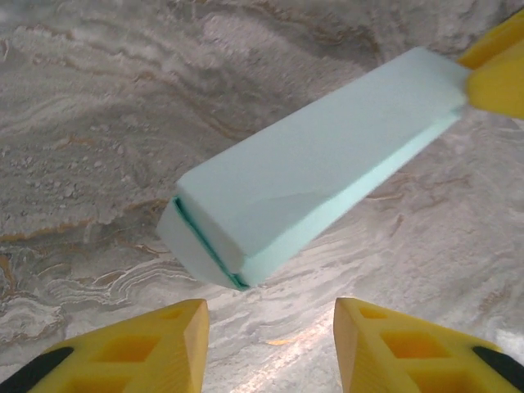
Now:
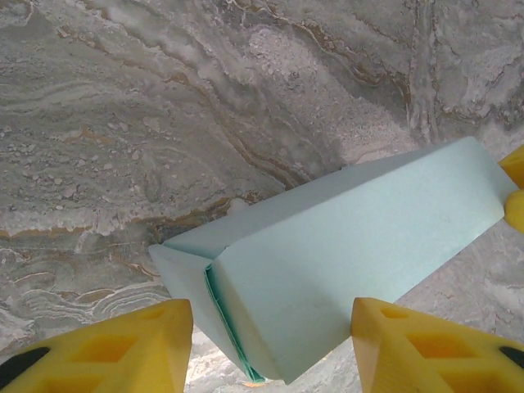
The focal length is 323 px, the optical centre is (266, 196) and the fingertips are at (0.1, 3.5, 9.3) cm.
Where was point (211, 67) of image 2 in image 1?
[173, 60]
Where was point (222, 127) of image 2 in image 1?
[194, 110]
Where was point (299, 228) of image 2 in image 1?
[248, 152]
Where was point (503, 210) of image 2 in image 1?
[465, 95]
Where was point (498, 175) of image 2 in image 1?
[450, 69]
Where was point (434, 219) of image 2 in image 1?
[387, 114]
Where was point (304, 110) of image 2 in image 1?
[271, 79]
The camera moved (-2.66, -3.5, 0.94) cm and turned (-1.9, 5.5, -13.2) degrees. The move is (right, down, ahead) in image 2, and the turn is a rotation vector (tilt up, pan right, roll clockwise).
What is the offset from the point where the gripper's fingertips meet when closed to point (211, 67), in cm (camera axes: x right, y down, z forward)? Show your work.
Same point in image 1: (173, 60)
Lens distortion: small
Without the rotation = (173, 60) rotated by (1.9, -5.5, 13.2) degrees = (174, 21)
Disparity in y = 21 - 67 = -46 px
Pixels from centre = 21 - 196 = -175 px
Depth = (focal length × move down - pixels from centre × move ahead) / disparity = (323 × (-3.5) - (-175) × 0.94) / (-46) = (-1130.5 - (-164.5)) / (-46) = -966 / (-46) = 21.0 cm
Right of the camera = (x - centre x) × depth / focal length = (211 - 266) × 21.0 / 323 = -3.6 cm
Down from the camera = (y - centre y) × depth / focal length = (67 - 196) × 21.0 / 323 = -8.4 cm
Offset = (right, down, depth) - fingertips = (-3.6, -8.4, 21.0) - (0.1, 3.5, 9.3) = (-3.7, -11.9, 11.7) cm
Would closing now pinch that exact spot? no
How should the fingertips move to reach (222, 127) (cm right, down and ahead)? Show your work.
Same point in image 1: (194, 110)
Lens distortion: small
Without the rotation = (194, 110) rotated by (1.9, -5.5, 13.2) degrees = (184, 78)
Disparity in y = 78 - 127 = -49 px
Pixels from centre = 78 - 196 = -118 px
Depth = (focal length × move down - pixels from centre × move ahead) / disparity = (323 × (-3.5) - (-118) × 0.94) / (-49) = (-1130.5 - (-110.92)) / (-49) = -1019.58 / (-49) = 20.8 cm
Right of the camera = (x - centre x) × depth / focal length = (222 - 266) × 20.8 / 323 = -2.8 cm
Down from the camera = (y - centre y) × depth / focal length = (127 - 196) × 20.8 / 323 = -4.4 cm
Offset = (right, down, depth) - fingertips = (-2.8, -4.4, 20.8) - (0.1, 3.5, 9.3) = (-2.9, -7.9, 11.5) cm
Would closing now pinch that exact spot? no
